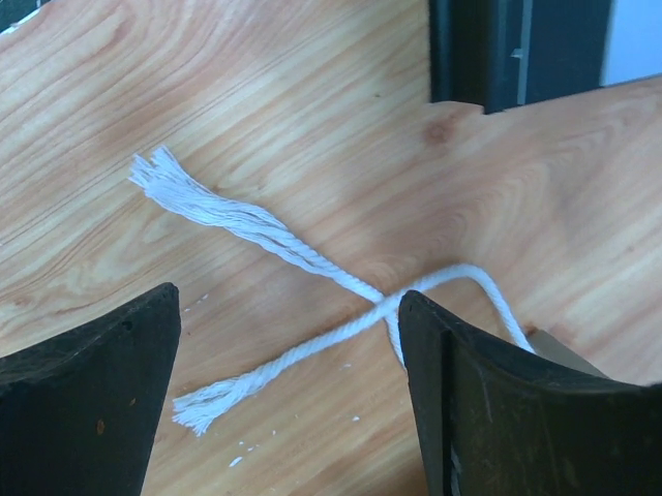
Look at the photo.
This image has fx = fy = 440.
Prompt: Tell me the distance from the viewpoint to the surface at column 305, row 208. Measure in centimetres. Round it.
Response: About 19 cm

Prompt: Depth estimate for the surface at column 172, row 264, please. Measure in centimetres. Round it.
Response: About 18 cm

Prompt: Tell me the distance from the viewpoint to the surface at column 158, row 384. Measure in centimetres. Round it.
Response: About 12 cm

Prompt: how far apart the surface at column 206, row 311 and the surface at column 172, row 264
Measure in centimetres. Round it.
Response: About 3 cm

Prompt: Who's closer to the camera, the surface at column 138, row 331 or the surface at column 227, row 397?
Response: The surface at column 138, row 331

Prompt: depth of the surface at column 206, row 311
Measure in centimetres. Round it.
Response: About 19 cm

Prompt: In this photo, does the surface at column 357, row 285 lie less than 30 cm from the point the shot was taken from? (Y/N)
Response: Y

